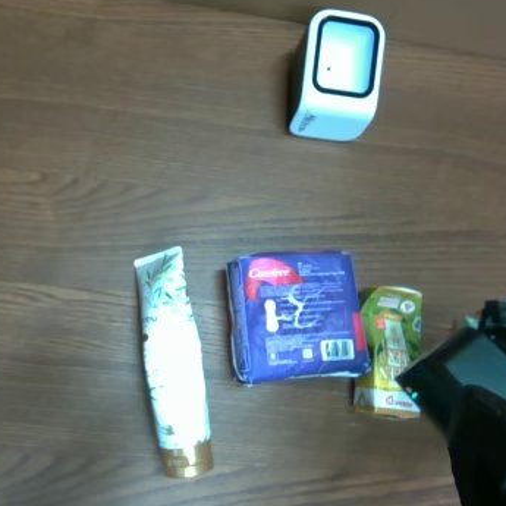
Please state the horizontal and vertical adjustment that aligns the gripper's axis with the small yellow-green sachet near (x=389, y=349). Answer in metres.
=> right: 0.201 / down: 0.241
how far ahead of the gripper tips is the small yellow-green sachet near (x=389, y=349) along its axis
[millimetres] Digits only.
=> 320
